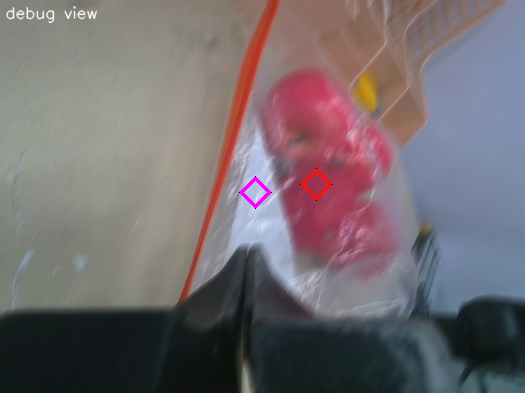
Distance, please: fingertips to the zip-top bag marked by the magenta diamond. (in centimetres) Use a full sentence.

The zip-top bag marked by the magenta diamond lies roughly 6.0 centimetres from the fingertips.

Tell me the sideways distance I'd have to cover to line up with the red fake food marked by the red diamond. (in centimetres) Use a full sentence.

The lateral move that lines the hand up with the red fake food marked by the red diamond is 4.5 centimetres right.

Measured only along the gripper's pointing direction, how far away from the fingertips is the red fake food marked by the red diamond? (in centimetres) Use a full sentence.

The red fake food marked by the red diamond lies ahead of the gripper tips, along the gripper axis, by 8.3 centimetres.

